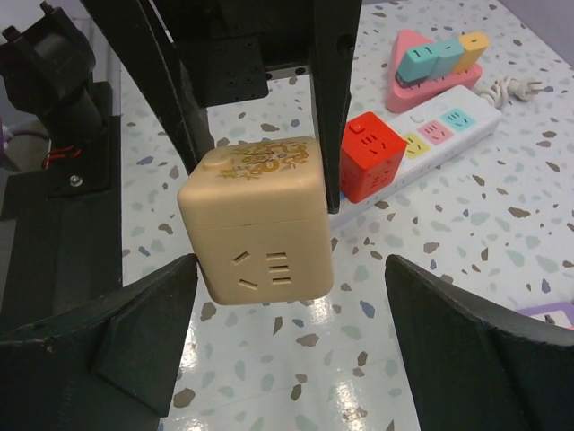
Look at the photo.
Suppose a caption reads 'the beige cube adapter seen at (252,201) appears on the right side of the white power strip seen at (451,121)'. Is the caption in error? yes
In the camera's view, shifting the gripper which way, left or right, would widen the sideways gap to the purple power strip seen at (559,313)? left
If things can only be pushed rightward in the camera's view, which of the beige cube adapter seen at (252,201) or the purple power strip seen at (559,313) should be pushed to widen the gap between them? the purple power strip
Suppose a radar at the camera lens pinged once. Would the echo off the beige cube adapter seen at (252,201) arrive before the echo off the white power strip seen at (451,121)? yes
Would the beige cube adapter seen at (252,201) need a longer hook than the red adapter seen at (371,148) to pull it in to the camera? no
